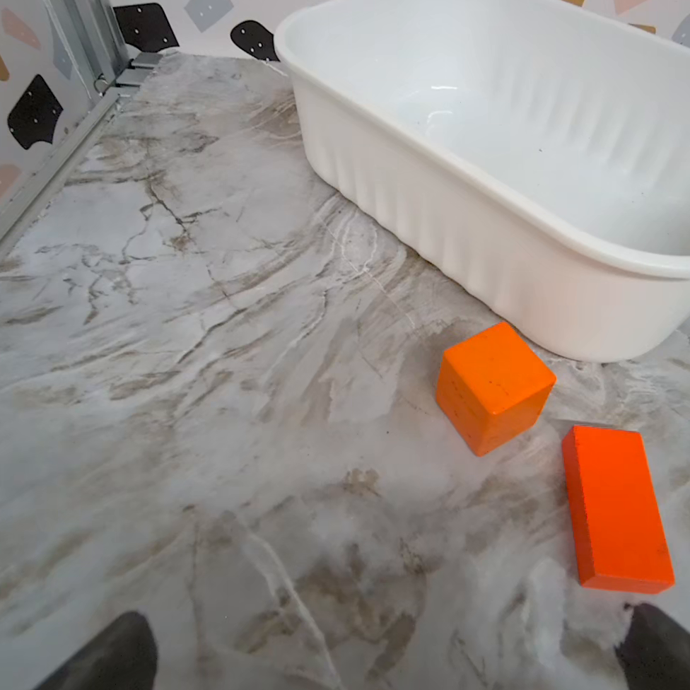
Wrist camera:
Distance from the jaw tips to the white tub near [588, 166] along the approach axis (inches)?
Answer:
About 9.7 inches
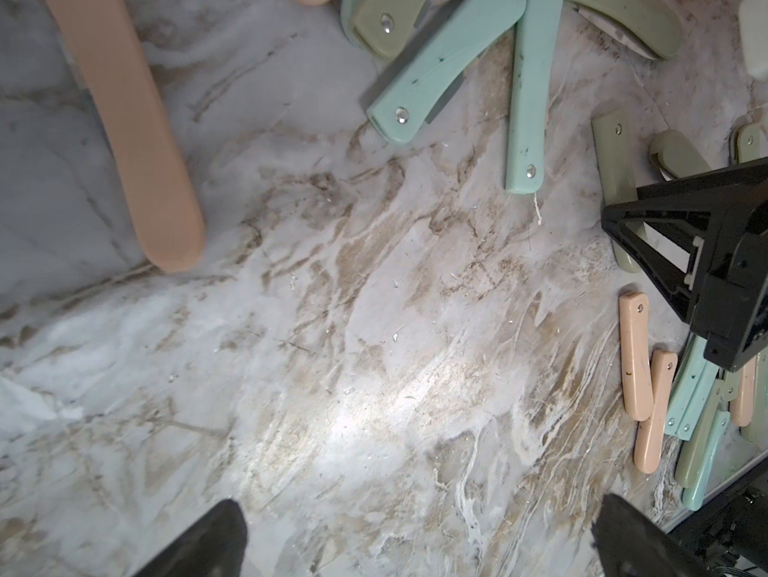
Distance from the jaw tips to the knife near [492, 8] along the approach axis (inches)?
Answer:
About 5.8 inches
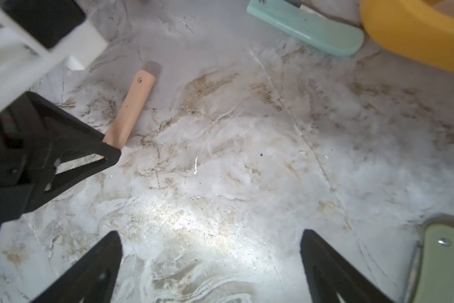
Distance from the jaw tips to the metal rivet near [443, 241] along the approach axis (inches)?
Answer:
About 1.2 inches
